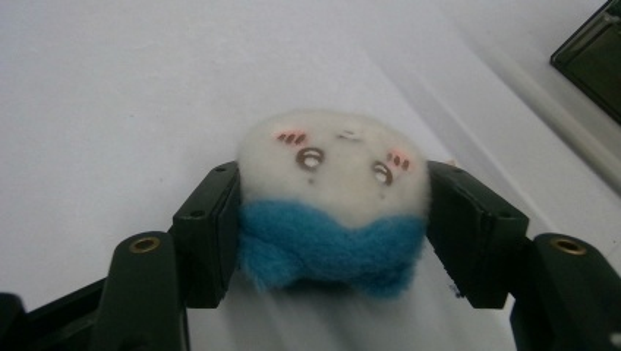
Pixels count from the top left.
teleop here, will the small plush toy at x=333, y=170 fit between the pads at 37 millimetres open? no
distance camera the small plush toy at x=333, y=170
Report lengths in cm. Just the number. 7.9
